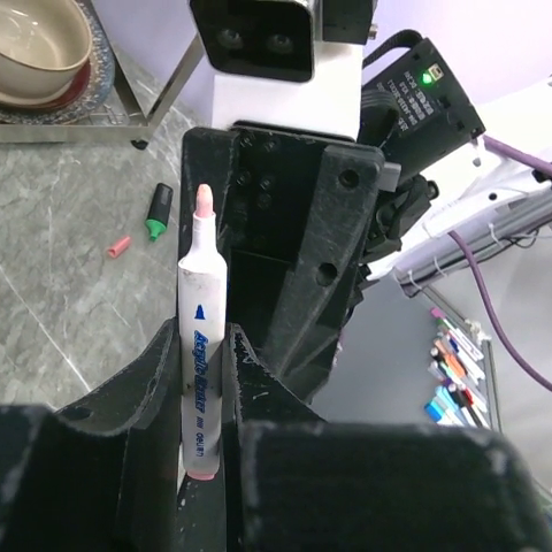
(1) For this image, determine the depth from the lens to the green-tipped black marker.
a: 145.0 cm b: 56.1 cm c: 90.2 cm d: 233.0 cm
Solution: b: 56.1 cm
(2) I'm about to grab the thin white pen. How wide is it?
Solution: 1.3 cm.
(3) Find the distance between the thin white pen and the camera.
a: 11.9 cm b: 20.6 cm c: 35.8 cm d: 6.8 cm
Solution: a: 11.9 cm
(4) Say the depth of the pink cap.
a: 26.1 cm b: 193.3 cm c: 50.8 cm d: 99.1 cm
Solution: c: 50.8 cm
